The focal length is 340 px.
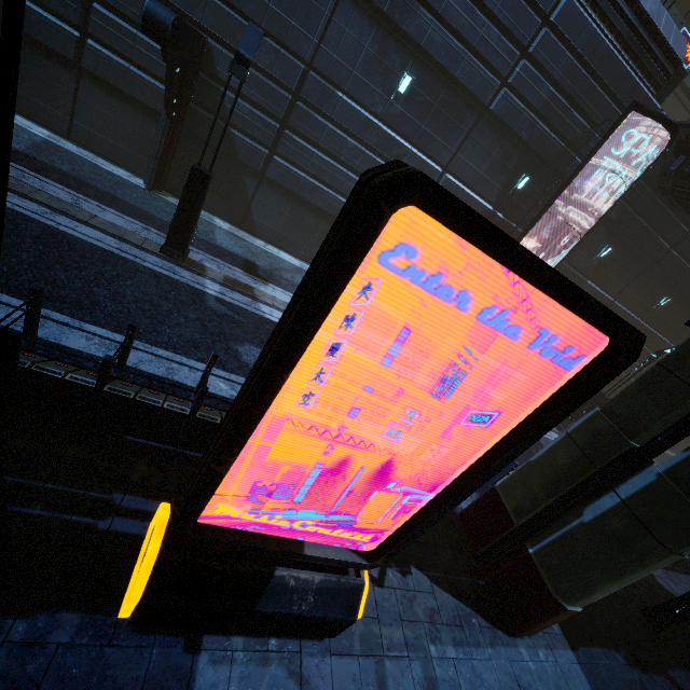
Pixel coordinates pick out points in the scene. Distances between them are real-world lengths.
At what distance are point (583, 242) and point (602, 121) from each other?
16.2 feet

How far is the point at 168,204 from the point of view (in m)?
12.0

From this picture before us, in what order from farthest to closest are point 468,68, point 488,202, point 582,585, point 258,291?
point 488,202 → point 468,68 → point 258,291 → point 582,585

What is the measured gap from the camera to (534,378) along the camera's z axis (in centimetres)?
309

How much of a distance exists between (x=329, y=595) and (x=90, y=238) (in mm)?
8973

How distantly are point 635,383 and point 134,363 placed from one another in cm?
845

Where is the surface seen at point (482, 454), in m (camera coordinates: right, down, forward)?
(1.35, 1.07, 3.38)

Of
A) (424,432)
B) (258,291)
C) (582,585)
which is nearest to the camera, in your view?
(582,585)

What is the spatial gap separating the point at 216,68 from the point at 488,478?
540 inches

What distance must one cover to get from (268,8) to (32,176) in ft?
27.3

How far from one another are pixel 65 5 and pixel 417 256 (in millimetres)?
13660

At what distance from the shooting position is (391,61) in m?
11.5

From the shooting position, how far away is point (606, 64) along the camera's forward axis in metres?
12.1

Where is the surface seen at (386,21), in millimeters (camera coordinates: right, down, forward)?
(1311, -10234, 10898)

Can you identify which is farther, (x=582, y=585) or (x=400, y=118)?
(x=400, y=118)

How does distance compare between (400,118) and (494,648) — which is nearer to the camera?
(494,648)

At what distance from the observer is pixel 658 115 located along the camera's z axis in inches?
480

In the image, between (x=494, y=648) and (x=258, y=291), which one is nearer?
(x=494, y=648)

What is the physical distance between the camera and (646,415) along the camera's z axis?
532 cm

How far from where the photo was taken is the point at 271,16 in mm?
10539

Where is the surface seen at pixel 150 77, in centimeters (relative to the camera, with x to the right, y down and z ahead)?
(-615, -847, 1091)

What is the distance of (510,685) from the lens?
525 centimetres

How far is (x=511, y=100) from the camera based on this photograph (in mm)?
12352
